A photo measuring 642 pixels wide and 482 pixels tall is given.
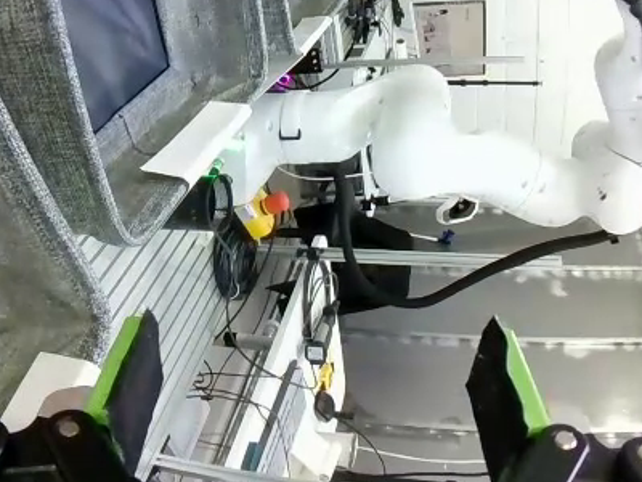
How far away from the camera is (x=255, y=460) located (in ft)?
3.073

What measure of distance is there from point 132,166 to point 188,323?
53.6 centimetres

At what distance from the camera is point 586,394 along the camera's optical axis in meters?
2.943

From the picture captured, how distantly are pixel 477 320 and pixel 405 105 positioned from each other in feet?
9.292

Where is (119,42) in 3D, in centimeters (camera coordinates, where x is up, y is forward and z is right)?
(16.6, 45.2, -16.9)

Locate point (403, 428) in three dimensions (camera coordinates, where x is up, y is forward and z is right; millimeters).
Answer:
(-992, 2972, 445)

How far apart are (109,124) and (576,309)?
3.459m

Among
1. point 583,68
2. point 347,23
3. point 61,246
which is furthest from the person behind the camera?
point 583,68

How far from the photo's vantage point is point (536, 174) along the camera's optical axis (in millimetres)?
759

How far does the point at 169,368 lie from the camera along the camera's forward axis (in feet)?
2.883

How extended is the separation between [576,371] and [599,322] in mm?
413

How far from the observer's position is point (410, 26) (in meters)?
2.766

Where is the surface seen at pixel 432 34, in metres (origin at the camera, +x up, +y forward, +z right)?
(1.014, 2.741, 0.568)

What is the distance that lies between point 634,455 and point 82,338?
26.7 cm

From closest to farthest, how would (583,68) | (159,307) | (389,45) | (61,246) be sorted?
(61,246) → (159,307) → (389,45) → (583,68)

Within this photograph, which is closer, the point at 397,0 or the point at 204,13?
the point at 204,13

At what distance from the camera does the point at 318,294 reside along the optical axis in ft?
4.280

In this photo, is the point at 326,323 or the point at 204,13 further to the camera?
the point at 326,323

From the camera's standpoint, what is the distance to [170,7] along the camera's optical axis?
1.662 feet

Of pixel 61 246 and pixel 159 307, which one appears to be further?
pixel 159 307

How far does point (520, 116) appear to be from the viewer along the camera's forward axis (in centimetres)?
359.0

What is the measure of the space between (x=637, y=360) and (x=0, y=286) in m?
3.477

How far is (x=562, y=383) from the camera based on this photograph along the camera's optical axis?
3.024 meters
